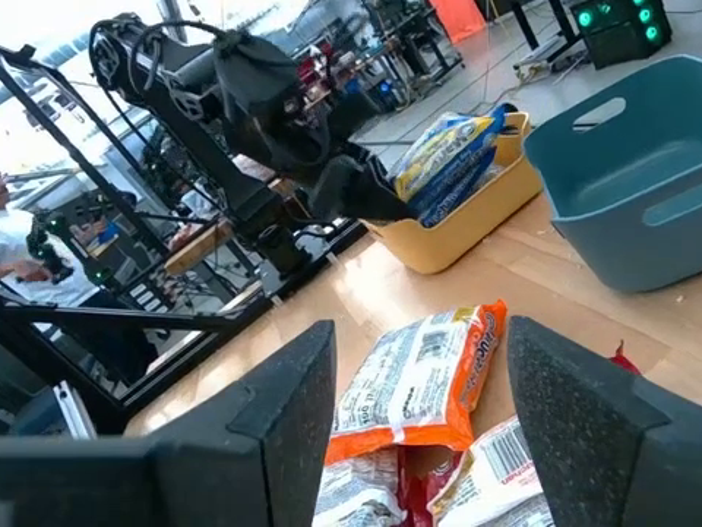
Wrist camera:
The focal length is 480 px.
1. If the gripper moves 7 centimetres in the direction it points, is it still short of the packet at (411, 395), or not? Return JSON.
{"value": true}
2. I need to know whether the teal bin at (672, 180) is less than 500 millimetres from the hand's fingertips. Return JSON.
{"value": true}
